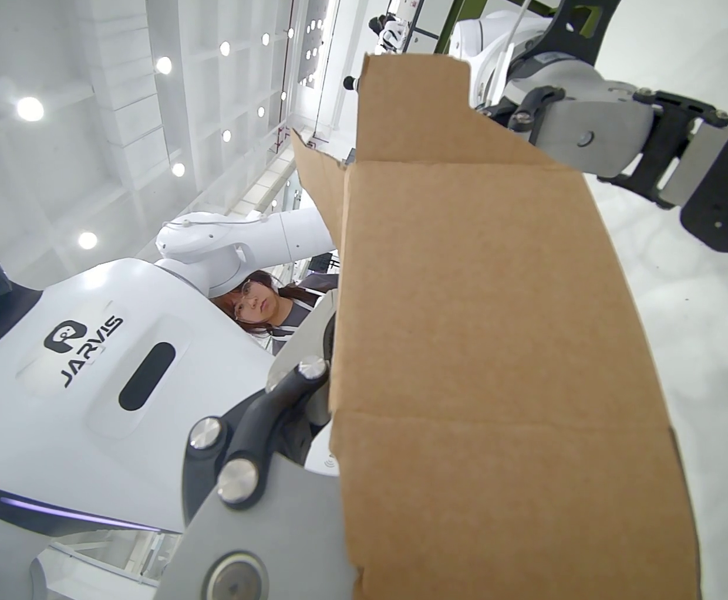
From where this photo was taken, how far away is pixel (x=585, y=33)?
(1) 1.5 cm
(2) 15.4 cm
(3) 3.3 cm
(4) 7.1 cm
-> 2
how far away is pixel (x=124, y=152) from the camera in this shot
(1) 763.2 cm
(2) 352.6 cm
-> 2
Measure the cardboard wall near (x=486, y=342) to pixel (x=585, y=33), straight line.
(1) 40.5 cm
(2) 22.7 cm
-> 2
